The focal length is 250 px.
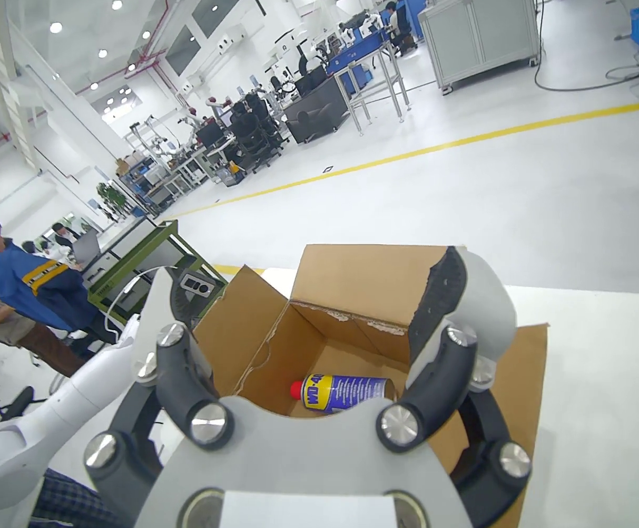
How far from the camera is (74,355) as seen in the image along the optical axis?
198.5 centimetres

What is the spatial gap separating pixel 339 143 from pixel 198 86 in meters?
4.547

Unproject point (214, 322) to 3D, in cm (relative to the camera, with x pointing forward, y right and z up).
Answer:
(42.0, -17.8, -9.6)

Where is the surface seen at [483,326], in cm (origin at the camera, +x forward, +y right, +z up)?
(7.8, 5.1, -1.9)

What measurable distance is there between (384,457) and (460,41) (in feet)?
11.385

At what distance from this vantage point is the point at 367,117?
3.299 m

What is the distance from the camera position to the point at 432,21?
2.254 metres

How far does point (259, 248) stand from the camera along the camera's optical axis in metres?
2.387

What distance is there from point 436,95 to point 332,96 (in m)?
1.504

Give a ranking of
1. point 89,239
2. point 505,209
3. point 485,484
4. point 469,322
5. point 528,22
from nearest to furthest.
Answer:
point 485,484
point 469,322
point 505,209
point 89,239
point 528,22

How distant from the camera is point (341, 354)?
551mm

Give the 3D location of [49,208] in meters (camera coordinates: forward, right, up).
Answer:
(4.592, -5.484, 1.101)

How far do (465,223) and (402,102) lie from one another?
2632 millimetres

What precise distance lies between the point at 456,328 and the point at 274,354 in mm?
455

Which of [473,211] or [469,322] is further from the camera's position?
[473,211]

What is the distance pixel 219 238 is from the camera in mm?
3065

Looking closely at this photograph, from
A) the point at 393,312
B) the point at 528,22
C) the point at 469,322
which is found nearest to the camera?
the point at 469,322

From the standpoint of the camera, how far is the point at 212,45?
5069 millimetres

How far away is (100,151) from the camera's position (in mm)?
4383

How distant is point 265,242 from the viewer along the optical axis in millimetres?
2428

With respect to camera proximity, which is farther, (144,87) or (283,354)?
(144,87)

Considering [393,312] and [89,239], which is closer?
[393,312]

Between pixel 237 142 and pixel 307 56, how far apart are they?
1675mm
